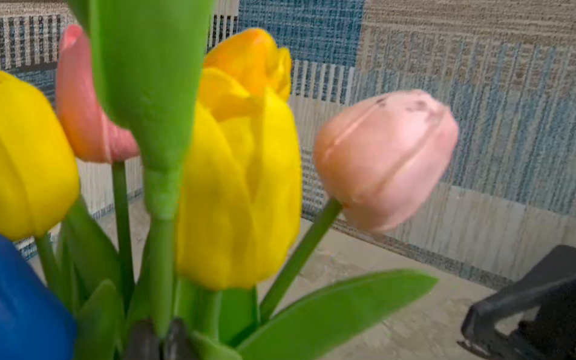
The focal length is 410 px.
sensor-to-spot at x=11, y=16 distance (mm) ... 409
sensor-to-spot at x=349, y=294 distance (mm) ... 138
sensor-to-spot at x=460, y=69 distance (mm) ... 660
sensor-to-spot at x=365, y=215 distance (mm) ... 138
sensor-to-spot at x=567, y=304 distance (mm) ... 261
sensor-to-spot at x=493, y=164 distance (mm) ... 693
the spot at x=458, y=194 z distance from camera (mm) ... 724
point-to-point distance the spot at x=493, y=164–the spot at x=460, y=69 (mm) ... 132
